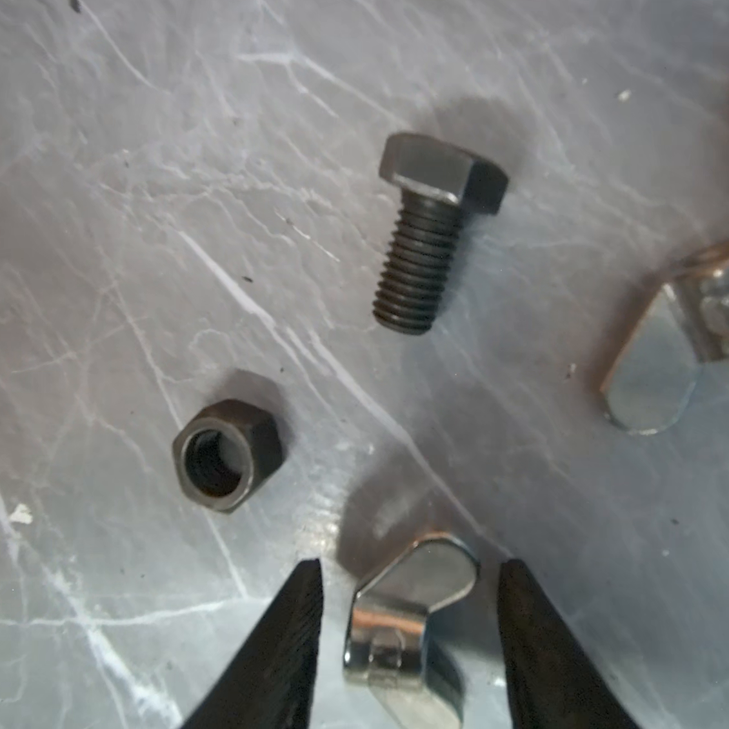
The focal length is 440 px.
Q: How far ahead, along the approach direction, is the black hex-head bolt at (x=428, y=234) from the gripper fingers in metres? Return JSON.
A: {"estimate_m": 0.018}
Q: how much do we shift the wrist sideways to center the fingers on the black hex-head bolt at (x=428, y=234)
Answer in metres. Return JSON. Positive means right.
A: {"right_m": 0.005}
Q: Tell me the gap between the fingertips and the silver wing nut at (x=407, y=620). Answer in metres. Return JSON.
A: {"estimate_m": 0.008}
